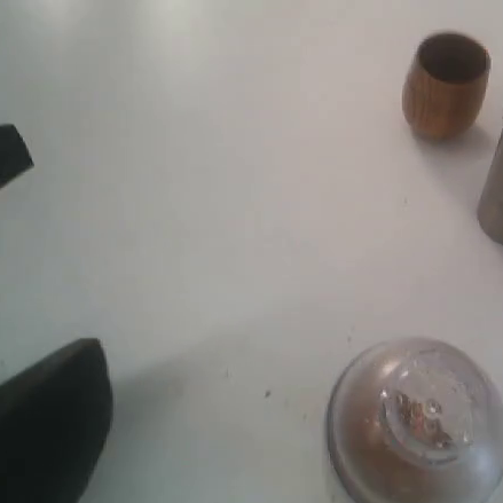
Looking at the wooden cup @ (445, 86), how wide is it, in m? 0.071 m
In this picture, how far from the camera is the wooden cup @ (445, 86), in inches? 19.0 in
